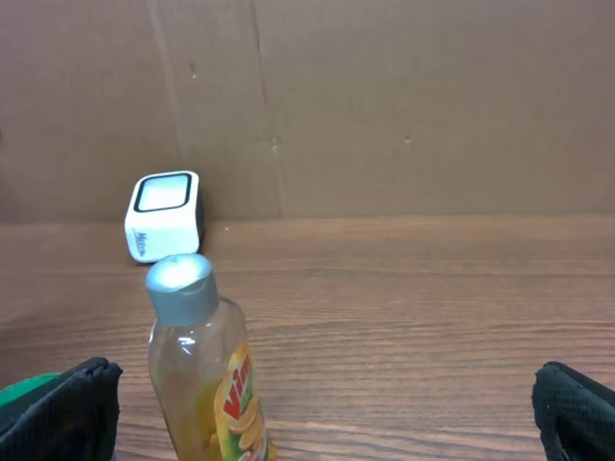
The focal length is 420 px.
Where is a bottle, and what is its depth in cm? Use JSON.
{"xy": [201, 370], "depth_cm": 20.2}
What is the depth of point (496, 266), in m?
0.48
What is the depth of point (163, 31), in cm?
56.2
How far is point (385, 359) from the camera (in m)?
0.36
